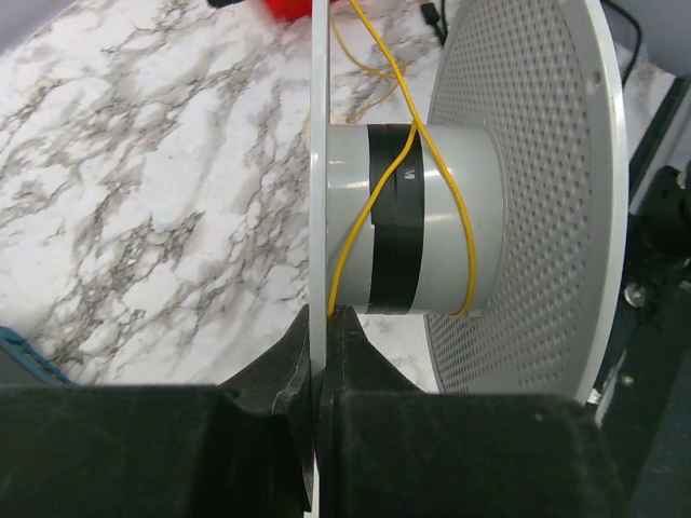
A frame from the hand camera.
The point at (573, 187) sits 0.11 meters from the camera.
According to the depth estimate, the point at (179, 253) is 0.46 meters from the camera.
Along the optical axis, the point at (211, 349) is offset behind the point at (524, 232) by 0.30 meters.
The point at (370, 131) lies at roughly 0.16 meters from the camera.
